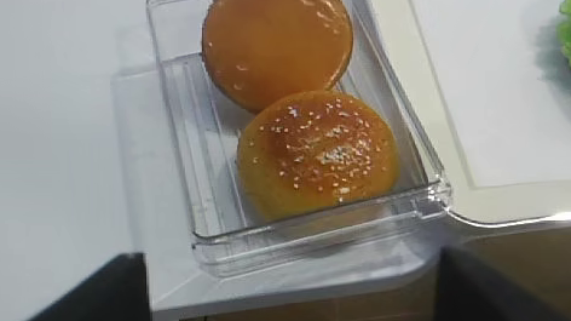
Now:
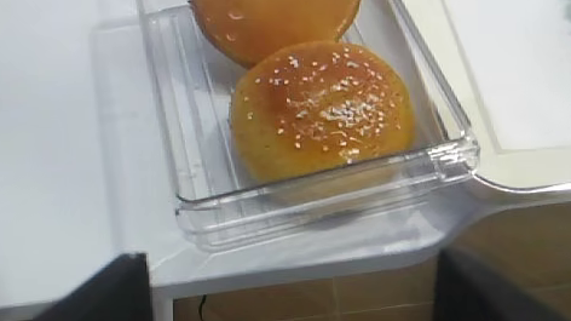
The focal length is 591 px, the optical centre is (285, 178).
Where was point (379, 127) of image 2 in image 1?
[366, 170]
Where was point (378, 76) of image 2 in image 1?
[366, 124]
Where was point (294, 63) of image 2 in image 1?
[293, 113]
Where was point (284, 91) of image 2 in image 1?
[285, 138]
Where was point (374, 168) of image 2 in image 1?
[363, 207]
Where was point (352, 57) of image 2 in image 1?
[343, 107]
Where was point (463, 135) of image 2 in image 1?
[438, 178]
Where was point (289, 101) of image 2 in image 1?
[289, 147]
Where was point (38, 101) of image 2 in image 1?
[67, 141]
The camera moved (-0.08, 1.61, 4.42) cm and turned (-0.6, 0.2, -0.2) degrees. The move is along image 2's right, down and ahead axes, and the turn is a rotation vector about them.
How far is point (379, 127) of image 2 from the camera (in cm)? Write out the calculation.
Match in image 1: (366, 170)
Lens distortion: small
Corrected for the turn = (366, 170) rotated by (0.6, -0.2, 0.2) degrees = (364, 164)
Shift in y = 164 - 127 = 37 px
Pixels from centre = 164 - 178 = -14 px
Depth = (focal length * move down - pixels from centre * move ahead) / shift = (591 * 1.61 - (-14) * 4.42) / 37 = (951.51 - (-61.88)) / 37 = 1013.39 / 37 = 27.4 cm
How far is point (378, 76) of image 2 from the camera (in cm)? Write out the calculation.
Match in image 1: (366, 124)
Lens distortion: small
Corrected for the turn = (366, 124) rotated by (0.6, -0.2, 0.2) degrees = (364, 118)
Shift in y = 118 - 76 = 42 px
Pixels from centre = 118 - 178 = -60 px
Depth = (focal length * move down - pixels from centre * move ahead) / shift = (591 * 1.61 - (-60) * 4.42) / 42 = (951.51 - (-265.2)) / 42 = 1216.71 / 42 = 29.0 cm
